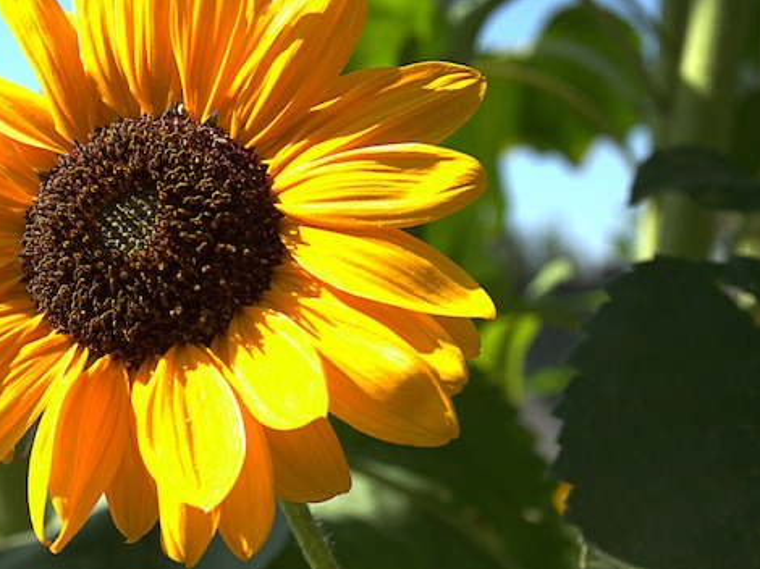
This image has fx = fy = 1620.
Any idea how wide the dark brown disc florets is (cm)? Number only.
5.3
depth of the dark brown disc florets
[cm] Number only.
32.8
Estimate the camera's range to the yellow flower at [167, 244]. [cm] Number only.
32.5
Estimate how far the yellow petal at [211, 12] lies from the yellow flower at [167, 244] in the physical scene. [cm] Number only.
4.7
